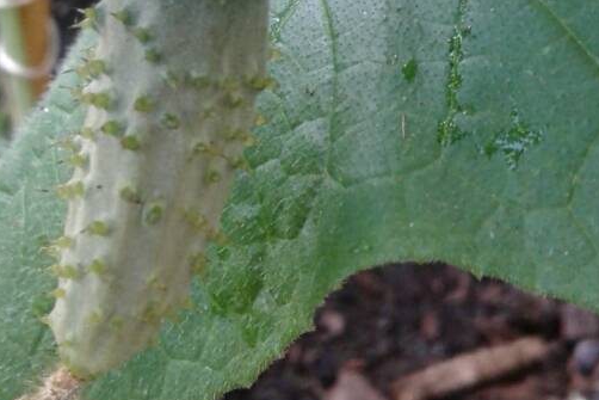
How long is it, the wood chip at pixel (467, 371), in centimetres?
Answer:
Best guess, 3.5 cm.
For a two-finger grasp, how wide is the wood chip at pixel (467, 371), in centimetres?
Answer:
0.8 cm
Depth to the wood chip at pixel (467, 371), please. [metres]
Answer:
It's 0.413 m away.
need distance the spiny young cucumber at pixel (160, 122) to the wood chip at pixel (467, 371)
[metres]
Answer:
Somewhere around 0.198 m.
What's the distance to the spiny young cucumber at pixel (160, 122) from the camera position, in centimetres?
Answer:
Its depth is about 23.6 cm.
